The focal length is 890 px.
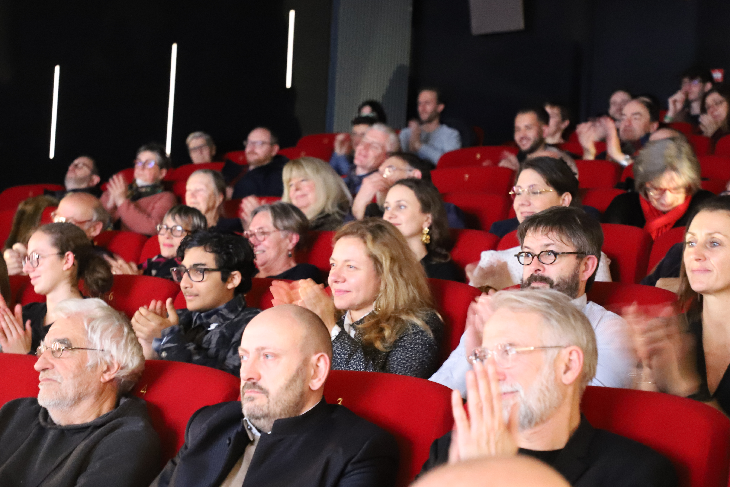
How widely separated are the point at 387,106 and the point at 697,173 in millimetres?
5748

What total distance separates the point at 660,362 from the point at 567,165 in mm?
1446

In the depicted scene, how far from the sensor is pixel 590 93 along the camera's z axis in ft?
28.2

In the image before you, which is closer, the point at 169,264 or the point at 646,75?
the point at 169,264

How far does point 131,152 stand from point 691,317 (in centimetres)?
557

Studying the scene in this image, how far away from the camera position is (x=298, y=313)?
6.62 feet

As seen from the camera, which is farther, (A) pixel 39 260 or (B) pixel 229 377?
(A) pixel 39 260

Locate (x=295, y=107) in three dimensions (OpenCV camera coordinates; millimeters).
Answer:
(-653, -1268, 8338)

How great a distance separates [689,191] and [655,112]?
2167 millimetres

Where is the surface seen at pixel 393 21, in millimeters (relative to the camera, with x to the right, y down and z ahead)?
(289, -2244, 9063)

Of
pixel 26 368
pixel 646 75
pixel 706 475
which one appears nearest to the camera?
pixel 706 475

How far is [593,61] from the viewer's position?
8.55 metres

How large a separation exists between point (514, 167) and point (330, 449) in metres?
3.65

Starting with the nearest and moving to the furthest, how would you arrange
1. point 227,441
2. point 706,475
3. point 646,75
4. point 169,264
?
1. point 706,475
2. point 227,441
3. point 169,264
4. point 646,75

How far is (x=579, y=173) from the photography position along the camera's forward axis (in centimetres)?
509

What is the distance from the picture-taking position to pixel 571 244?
2.44 metres

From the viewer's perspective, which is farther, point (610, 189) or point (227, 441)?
point (610, 189)

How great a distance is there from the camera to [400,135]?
7031mm

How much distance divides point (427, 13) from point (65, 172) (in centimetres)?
429

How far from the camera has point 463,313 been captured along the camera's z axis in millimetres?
2691

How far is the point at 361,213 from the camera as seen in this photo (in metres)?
4.15

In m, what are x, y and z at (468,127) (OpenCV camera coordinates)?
(0.80, -0.90, 7.00)

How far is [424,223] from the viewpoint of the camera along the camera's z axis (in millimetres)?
3339
